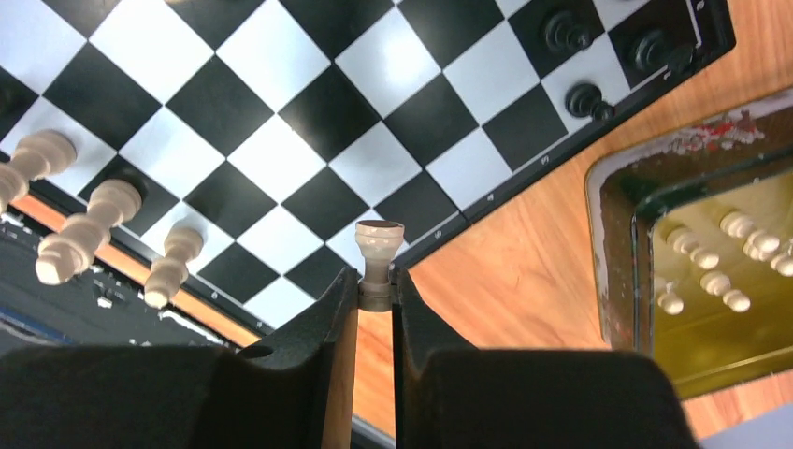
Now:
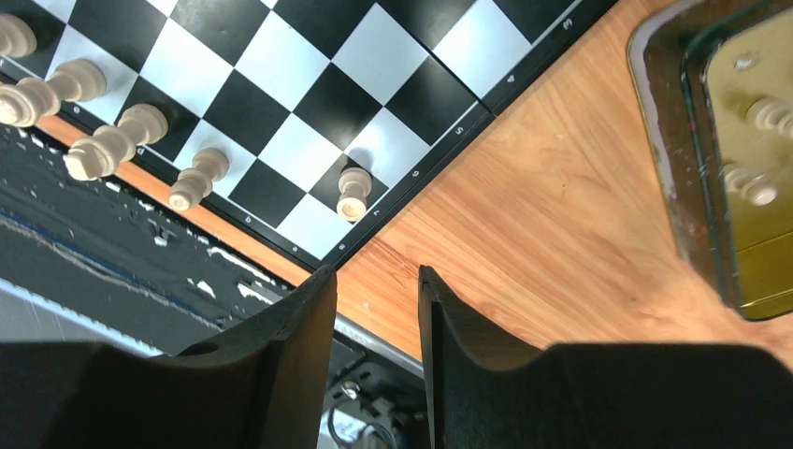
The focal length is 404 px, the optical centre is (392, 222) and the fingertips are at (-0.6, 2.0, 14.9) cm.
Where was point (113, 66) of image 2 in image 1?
[88, 141]
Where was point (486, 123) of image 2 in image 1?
[462, 228]
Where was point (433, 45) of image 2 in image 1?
[427, 163]
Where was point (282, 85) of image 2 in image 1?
[274, 180]
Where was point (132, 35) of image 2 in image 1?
[117, 114]
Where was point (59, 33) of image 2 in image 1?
[28, 103]
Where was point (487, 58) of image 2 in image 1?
[473, 177]
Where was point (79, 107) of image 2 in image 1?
[44, 180]
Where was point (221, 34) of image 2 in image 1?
[218, 126]
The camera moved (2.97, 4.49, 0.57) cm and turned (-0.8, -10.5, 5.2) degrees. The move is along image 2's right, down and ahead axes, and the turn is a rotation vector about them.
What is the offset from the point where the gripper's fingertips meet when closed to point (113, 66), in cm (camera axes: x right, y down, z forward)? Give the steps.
In image 1: (88, 141)
Lens distortion: small
Corrected for the turn = (88, 141) rotated by (0.8, 10.5, -5.2) degrees = (185, 166)
Parallax in y = 166 - 66 = 100 px
Pixels from centre = 166 - 222 = -56 px
Depth = (focal length * move down - pixels from centre * move ahead) / parallax = (404 * 4.49 - (-56) * 0.57) / 100 = (1813.96 - (-31.92)) / 100 = 1845.88 / 100 = 18.5 cm
Right of the camera: about -13.0 cm
Down from the camera: about -7.2 cm
Offset = (right, down, depth) - fingertips = (-13.0, -7.2, 18.5) - (-0.6, 2.0, 14.9) = (-12.4, -9.2, 3.6) cm
Would the fingertips close on that exact spot? no
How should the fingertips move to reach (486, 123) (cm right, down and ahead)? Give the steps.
In image 1: (462, 228)
Lens distortion: small
Corrected for the turn = (462, 228) rotated by (0.8, 10.5, -5.2) degrees = (542, 212)
Parallax in y = 212 - 123 = 89 px
Pixels from centre = 212 - 222 = -10 px
Depth = (focal length * move down - pixels from centre * move ahead) / parallax = (404 * 4.49 - (-10) * 0.57) / 89 = (1813.96 - (-5.7)) / 89 = 1819.66 / 89 = 20.4 cm
Right of the camera = (x - centre x) * depth / focal length = (486 - 392) * 20.4 / 404 = 4.7 cm
Down from the camera = (y - centre y) * depth / focal length = (123 - 222) * 20.4 / 404 = -5.0 cm
Offset = (right, down, depth) - fingertips = (4.7, -5.0, 20.4) - (-0.6, 2.0, 14.9) = (5.3, -7.0, 5.5) cm
Would the fingertips close on that exact spot? no
